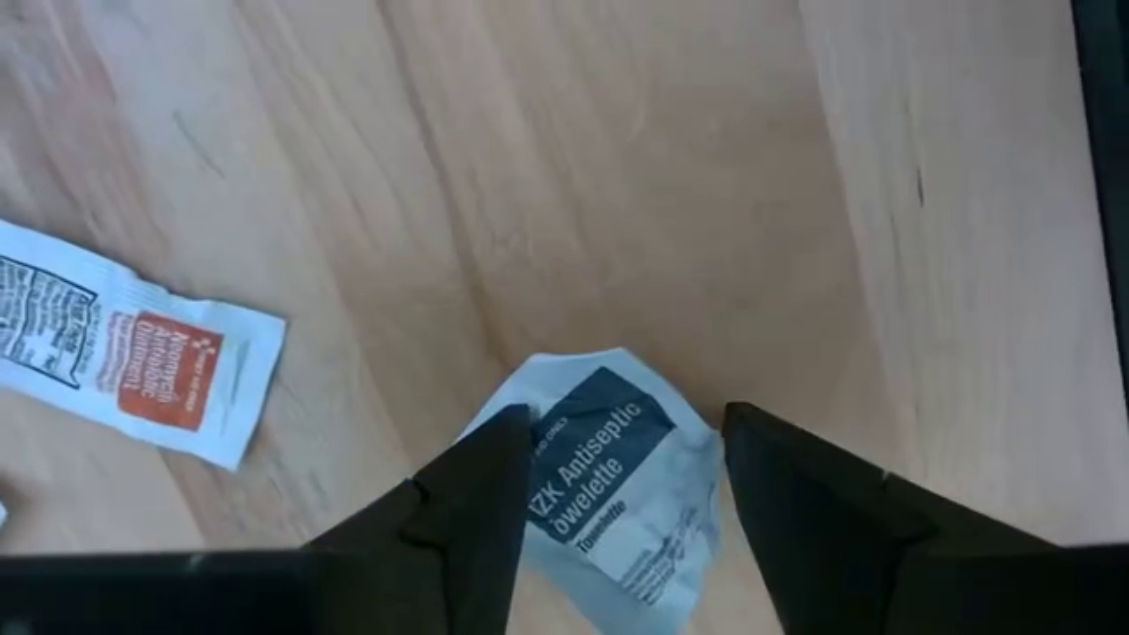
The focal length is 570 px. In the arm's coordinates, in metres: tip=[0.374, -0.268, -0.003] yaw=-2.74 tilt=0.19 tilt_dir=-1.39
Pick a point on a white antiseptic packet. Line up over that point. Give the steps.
White antiseptic packet: at (609, 485)
Spot straight below the gripper: (622, 422)
Error right in the picture ~ -0.003 m
Error up in the picture ~ -0.010 m
Picture right, in the arm's axes = (cos(yaw), sin(yaw)) = (cos(-2.74), sin(-2.74)) = (-0.920, -0.391)
Picture up, in the arm's axes = (-sin(yaw), cos(yaw)) = (0.391, -0.920)
Move = error right * picture right + error up * picture up = -0.003 * (-0.920, -0.391) + (-0.010) * (0.391, -0.920) = (-0.001, 0.010) m
Goal = tip + move = (0.374, -0.268) + (-0.001, 0.010) = (0.373, -0.258) m
Length of the move = sqrt((-0.001)**2 + 0.010**2) = 0.010 m
Lined up before moving (within 0.02 m)? 0.010 < 0.02, so yes
